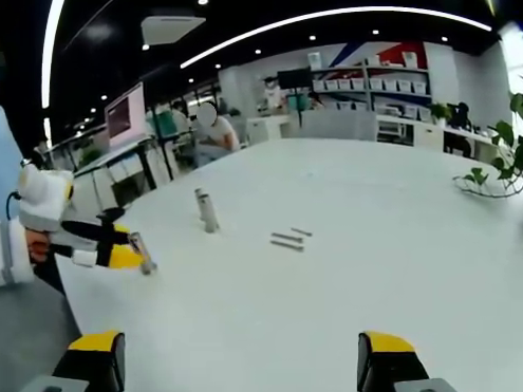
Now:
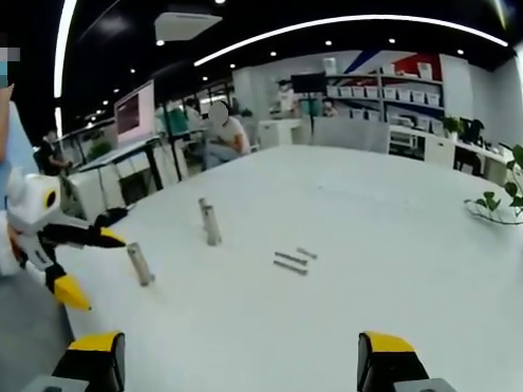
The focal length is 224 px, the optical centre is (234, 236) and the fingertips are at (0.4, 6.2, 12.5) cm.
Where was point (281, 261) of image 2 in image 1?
[277, 240]
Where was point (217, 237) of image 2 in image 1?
[214, 224]
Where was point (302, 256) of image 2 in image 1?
[297, 234]
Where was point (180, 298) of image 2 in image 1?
[182, 283]
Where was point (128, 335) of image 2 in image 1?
[128, 334]
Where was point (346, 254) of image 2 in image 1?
[339, 231]
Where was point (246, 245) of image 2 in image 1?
[243, 230]
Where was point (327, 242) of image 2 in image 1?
[320, 223]
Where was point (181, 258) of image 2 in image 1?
[181, 246]
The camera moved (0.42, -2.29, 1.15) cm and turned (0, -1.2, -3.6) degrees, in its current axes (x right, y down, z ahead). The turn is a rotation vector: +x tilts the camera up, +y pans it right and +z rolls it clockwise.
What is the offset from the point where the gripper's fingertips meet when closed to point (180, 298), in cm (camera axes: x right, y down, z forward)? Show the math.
In image 1: (182, 283)
Lens distortion: too large to triangulate
Depth by eye ≈ 27.6 cm
Right of the camera ≈ -7.1 cm
Down from the camera ≈ 8.0 cm
From the fingertips = (right, down, depth) - fingertips = (-7.1, 8.0, 27.6) - (0.4, 6.2, 12.5) = (-7.5, 1.8, 15.1) cm
Between the fingers? no
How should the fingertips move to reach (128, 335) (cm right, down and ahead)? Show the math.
In image 1: (128, 334)
Lens distortion: too large to triangulate
Depth by eye ≈ 22.9 cm
Right of the camera ≈ -12.8 cm
Down from the camera ≈ 12.0 cm
From the fingertips = (right, down, depth) - fingertips = (-12.8, 12.0, 22.9) - (0.4, 6.2, 12.5) = (-13.2, 5.8, 10.4) cm
Between the fingers? no
